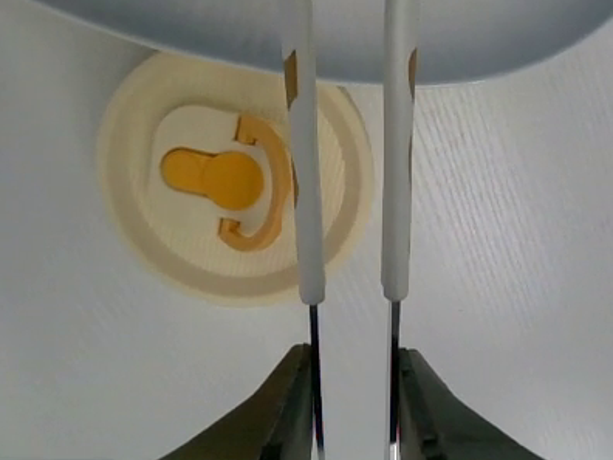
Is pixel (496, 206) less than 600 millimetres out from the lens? Yes
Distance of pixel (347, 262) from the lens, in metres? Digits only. 0.286
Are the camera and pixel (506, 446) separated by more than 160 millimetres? No
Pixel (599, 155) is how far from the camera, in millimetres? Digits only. 265
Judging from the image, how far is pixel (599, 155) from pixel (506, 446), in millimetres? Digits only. 224
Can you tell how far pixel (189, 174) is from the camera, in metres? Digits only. 0.257
